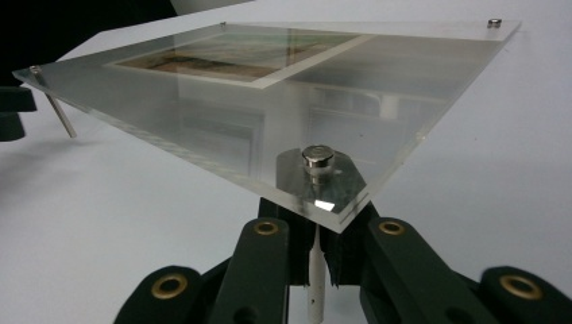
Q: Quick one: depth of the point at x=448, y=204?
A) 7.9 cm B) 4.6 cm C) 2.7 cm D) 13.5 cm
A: D)
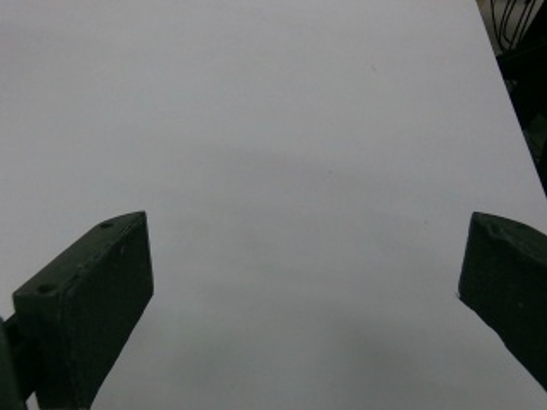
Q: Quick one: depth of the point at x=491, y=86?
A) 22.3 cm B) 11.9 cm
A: A)
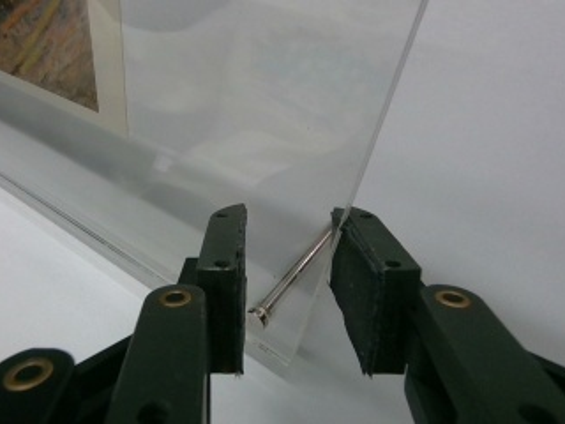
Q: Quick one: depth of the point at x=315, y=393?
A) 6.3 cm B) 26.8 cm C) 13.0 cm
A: C)
